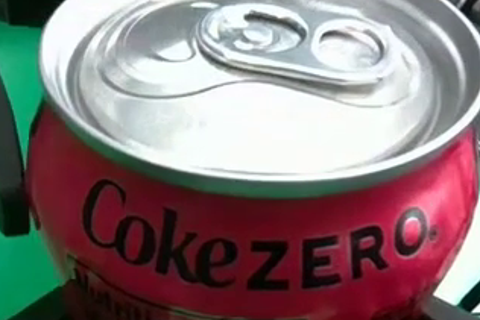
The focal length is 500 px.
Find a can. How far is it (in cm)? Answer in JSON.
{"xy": [254, 156], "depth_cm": 5.6}
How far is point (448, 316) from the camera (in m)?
0.084
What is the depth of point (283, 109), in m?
0.061
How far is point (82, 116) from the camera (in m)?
0.060
